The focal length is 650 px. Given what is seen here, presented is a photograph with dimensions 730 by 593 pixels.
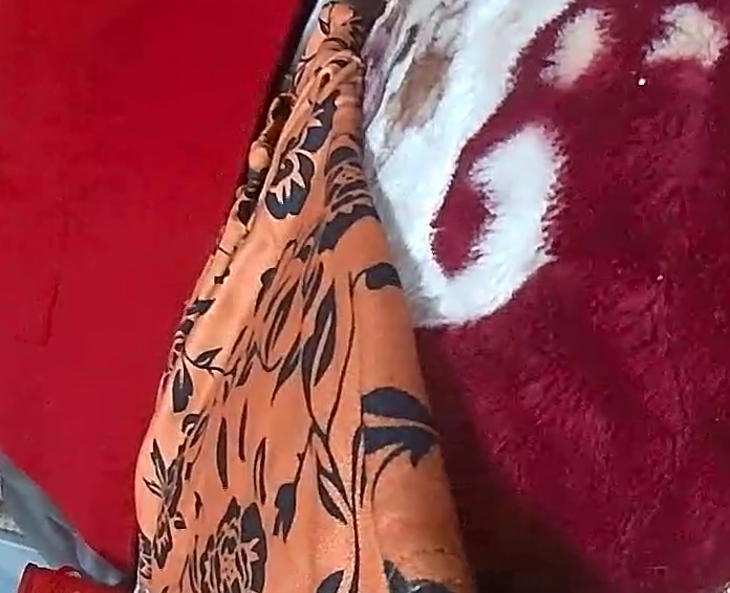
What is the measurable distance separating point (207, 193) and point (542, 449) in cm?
59.3

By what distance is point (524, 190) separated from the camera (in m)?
0.137

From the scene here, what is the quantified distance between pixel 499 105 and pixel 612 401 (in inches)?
3.40

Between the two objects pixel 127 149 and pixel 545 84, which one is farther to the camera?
pixel 127 149

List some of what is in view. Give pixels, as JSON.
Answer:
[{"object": "orange black-flowered garment", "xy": [281, 436]}]

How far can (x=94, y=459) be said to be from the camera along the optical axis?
3.055 ft

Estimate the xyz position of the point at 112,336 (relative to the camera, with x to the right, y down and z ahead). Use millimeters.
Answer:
(-332, 43, 807)

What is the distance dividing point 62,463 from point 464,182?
103.1cm

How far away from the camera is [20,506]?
122.8 centimetres

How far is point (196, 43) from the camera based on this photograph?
1.969 ft

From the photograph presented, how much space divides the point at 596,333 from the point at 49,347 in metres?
0.939

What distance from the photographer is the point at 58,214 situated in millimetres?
783

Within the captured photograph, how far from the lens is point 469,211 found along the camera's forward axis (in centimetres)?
15.6

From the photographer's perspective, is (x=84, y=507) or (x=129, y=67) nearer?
(x=129, y=67)

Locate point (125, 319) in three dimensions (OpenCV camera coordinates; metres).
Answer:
(-0.303, 0.020, 0.784)

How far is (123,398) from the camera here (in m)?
0.843

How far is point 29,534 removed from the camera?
1294mm

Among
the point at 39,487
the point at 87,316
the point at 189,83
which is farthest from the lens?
the point at 39,487
